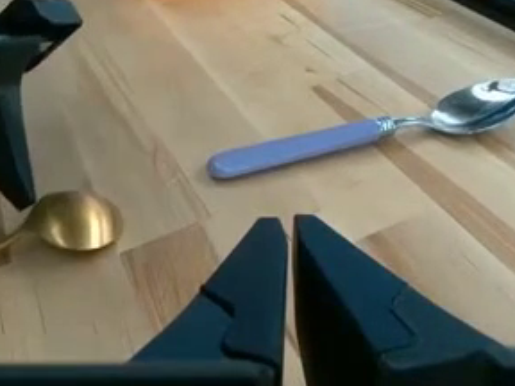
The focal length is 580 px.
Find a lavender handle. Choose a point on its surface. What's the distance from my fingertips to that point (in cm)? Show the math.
Where the fingertips would meet: pixel (287, 242), depth ≈ 10.9 cm
Lavender handle: pixel (238, 161), depth ≈ 28.5 cm
Forward = object depth − fingertip depth = 28.5 − 10.9 = 17.6 cm
Right of the fingertips ≈ -0.7 cm
Down from the fingertips ≈ -0.9 cm
Distance = √(forward² + right² + down²) = √(17.6² + (-0.7)² + (-0.9)²) = 17.6 cm
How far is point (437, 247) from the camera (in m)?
0.238
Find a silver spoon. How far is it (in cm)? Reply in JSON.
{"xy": [476, 108], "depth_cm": 28.7}
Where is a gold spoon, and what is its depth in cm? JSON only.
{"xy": [74, 222], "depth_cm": 25.2}
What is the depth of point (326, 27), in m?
0.397
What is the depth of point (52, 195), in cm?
25.7
